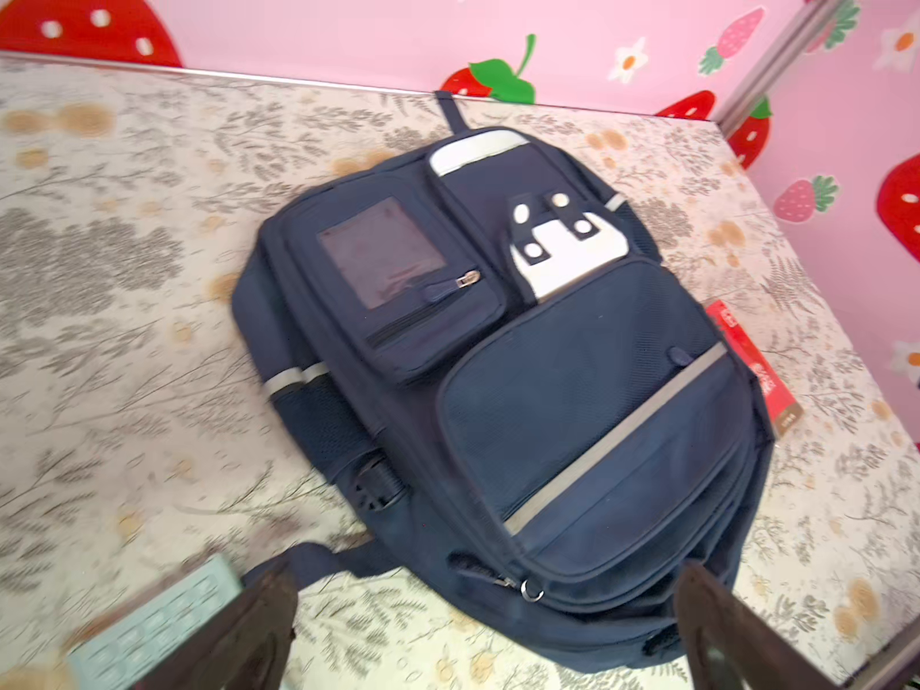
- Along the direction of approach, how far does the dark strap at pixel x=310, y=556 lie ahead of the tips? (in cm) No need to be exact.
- Roughly 12 cm
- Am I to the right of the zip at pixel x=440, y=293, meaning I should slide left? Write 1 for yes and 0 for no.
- 1
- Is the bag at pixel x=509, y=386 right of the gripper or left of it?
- Right
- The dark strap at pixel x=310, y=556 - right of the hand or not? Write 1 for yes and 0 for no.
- 0
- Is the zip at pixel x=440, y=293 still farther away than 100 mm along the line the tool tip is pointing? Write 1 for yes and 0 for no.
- 1
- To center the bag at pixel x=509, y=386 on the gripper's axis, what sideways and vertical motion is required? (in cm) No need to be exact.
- 2 cm to the right / 5 cm down
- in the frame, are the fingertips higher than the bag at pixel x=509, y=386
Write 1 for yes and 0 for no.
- 0
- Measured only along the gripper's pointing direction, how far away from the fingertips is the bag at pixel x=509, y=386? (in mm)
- Roughly 170 mm
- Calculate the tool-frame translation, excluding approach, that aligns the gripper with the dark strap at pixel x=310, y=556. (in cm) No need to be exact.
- 12 cm to the left / 15 cm down
